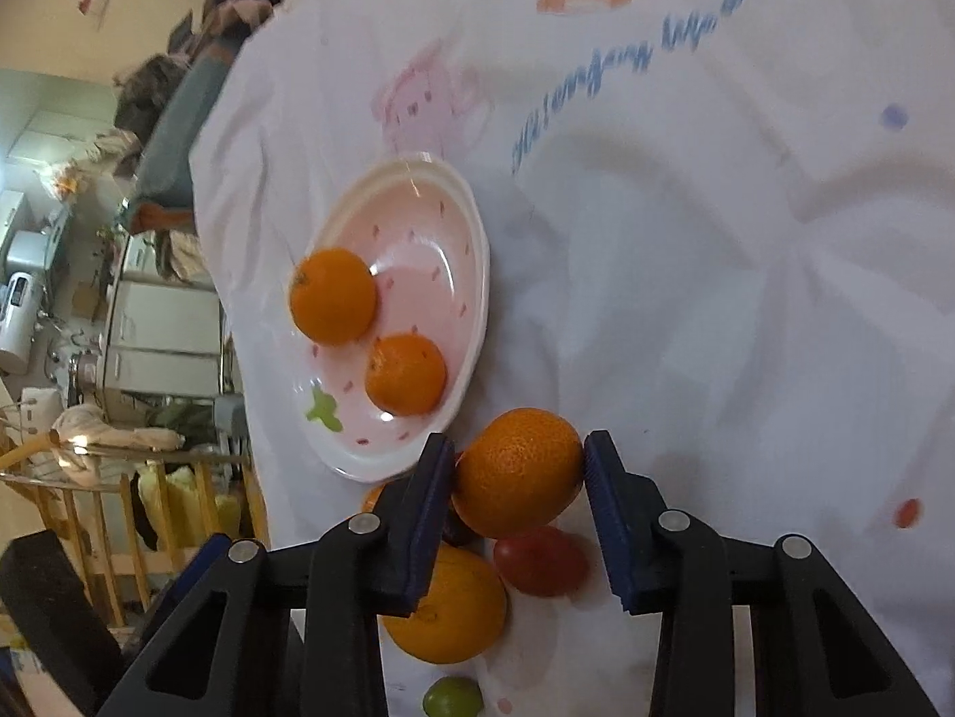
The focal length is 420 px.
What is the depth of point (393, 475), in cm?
19.9
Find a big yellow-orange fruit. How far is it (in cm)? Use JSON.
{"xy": [518, 475], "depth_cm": 11.2}
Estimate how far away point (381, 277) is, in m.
0.270
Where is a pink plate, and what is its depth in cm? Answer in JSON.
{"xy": [408, 218], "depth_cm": 25.7}
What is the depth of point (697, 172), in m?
0.137
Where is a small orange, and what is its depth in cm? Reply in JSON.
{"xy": [333, 292], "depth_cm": 23.3}
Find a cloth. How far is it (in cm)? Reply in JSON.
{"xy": [771, 162], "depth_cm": 12.7}
